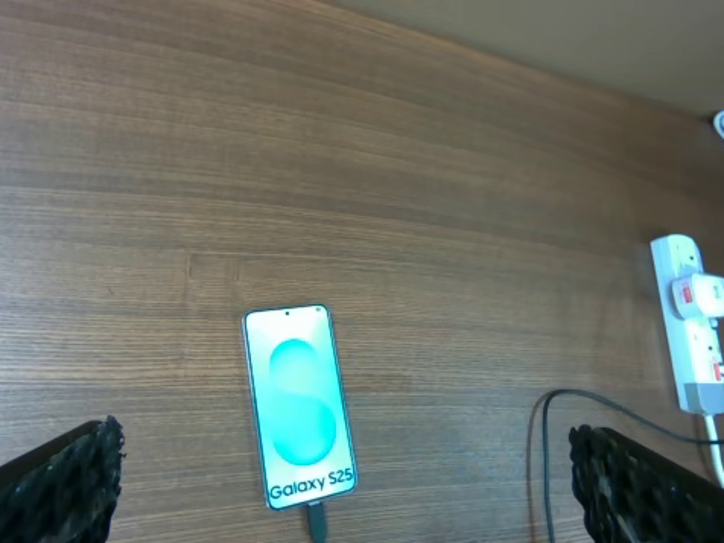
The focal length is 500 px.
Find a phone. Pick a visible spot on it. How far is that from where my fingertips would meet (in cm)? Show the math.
Where the fingertips would meet: at (350, 449), depth ≈ 9.5 cm
Phone: at (288, 333), depth ≈ 38.5 cm
Forward = object depth - fingertip depth = 38.5 - 9.5 = 29.0 cm
Right of the fingertips ≈ -5.1 cm
Down from the fingertips ≈ 1.2 cm
Distance = √(forward² + right² + down²) = √(29.0² + (-5.1)² + 1.2²) = 29.5 cm
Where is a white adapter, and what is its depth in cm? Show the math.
Location: (691, 314)
Edge pixels: (687, 236), (719, 413)
Span in pixels = √((719 - 687)² + (413 - 236)²) = 180 px
Real span ≈ 20.3 cm
Depth = focal length × real span / span in pixels = 500 × 20.3 / 180 = 56.4 cm
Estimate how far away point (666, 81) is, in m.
0.643
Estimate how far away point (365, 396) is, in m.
0.404
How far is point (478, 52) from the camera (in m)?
0.569
